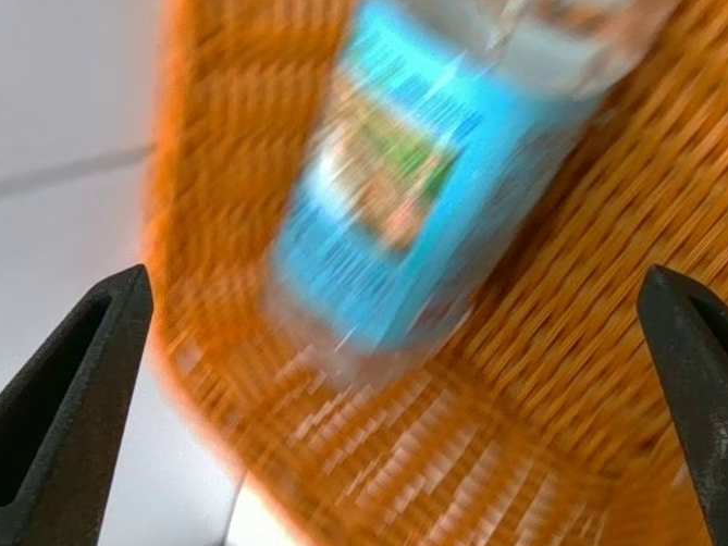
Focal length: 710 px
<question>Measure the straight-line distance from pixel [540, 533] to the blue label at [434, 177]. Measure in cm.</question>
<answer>12.2 cm</answer>
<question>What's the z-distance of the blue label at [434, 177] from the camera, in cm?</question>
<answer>17.1 cm</answer>
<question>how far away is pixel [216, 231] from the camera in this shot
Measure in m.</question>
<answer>0.231 m</answer>
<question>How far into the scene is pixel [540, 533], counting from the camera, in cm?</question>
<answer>21.9 cm</answer>
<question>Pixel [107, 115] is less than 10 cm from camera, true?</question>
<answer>Nope</answer>
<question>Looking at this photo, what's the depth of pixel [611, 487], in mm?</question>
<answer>227 mm</answer>
